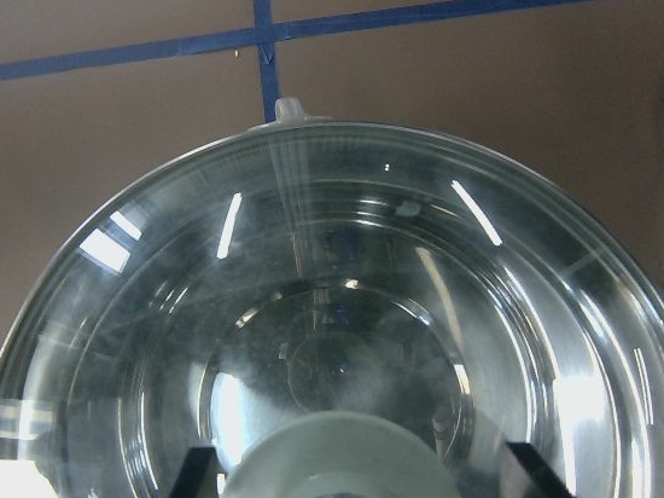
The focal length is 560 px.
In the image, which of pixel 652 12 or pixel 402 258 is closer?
pixel 402 258

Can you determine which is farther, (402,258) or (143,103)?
(143,103)

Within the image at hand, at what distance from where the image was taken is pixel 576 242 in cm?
18.7

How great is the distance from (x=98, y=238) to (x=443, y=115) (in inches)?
8.04

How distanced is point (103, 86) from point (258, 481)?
0.838 ft

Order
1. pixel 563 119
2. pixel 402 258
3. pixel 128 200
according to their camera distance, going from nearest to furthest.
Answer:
pixel 128 200 → pixel 402 258 → pixel 563 119

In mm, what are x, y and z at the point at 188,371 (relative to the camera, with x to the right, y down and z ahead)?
(-67, 57, 258)

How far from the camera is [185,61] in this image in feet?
1.051

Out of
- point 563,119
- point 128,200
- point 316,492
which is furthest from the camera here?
point 563,119

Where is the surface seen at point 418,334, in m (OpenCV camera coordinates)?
(0.043, 0.042, 0.276)

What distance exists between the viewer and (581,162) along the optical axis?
317mm

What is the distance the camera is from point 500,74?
31.8 centimetres

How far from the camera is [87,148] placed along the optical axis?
0.320 m

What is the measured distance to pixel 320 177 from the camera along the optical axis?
21.7 cm

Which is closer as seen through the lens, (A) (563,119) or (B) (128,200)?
(B) (128,200)

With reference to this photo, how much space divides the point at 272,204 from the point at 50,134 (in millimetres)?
174

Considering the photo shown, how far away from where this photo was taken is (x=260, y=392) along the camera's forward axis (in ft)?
0.910

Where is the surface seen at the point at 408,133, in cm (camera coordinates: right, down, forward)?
(2.6, -4.0, 19.4)

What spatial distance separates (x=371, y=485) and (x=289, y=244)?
0.434ft

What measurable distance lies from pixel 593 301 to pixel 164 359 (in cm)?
17.4

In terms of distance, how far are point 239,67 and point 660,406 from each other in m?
0.262

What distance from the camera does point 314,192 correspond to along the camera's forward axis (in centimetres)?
22.6

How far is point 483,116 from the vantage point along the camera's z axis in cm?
31.8
